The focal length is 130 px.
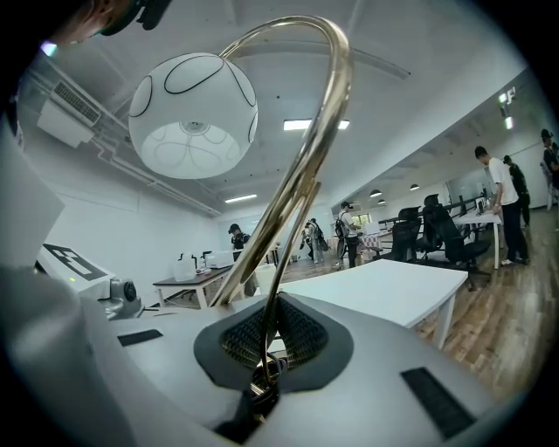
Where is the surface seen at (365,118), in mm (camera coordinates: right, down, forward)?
(2126, -2664, 2371)

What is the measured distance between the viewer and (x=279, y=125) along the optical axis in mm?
2606

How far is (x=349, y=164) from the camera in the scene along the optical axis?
3.814 m

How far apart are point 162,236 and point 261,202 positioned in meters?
3.618

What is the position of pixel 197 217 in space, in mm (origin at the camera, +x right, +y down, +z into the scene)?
(-2987, -297, 4379)

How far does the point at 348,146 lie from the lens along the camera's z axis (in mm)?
3515

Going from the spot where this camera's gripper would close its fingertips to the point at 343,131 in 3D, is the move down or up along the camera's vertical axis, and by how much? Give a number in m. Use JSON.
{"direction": "up", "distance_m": 2.649}

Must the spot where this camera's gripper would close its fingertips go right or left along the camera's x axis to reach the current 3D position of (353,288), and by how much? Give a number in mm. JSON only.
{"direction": "right", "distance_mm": 353}

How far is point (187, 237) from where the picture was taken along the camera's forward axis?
364.2 centimetres

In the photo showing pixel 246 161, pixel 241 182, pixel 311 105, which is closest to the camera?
pixel 311 105

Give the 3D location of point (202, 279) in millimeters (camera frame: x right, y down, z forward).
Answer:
(-849, 593, 1272)

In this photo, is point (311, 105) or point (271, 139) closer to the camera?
point (311, 105)

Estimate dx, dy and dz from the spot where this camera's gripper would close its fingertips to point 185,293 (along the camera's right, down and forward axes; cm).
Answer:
(-241.5, 170.2, 265.7)

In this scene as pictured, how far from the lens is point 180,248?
3.254 meters

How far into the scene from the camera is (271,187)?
5.237m

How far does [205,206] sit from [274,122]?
346.8cm

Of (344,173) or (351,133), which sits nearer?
(351,133)

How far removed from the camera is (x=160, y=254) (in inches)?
99.18

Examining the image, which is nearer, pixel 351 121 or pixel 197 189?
pixel 351 121

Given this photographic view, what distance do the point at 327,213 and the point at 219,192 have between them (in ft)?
15.031

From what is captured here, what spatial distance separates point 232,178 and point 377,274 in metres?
4.998

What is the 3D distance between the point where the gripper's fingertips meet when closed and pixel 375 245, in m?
2.690

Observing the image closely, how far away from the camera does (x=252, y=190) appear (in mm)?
5283

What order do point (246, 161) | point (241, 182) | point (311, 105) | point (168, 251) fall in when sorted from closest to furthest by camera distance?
point (311, 105), point (168, 251), point (246, 161), point (241, 182)

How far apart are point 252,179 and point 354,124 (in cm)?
388.5

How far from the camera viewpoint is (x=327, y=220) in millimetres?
5282

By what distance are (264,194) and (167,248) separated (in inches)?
151.22
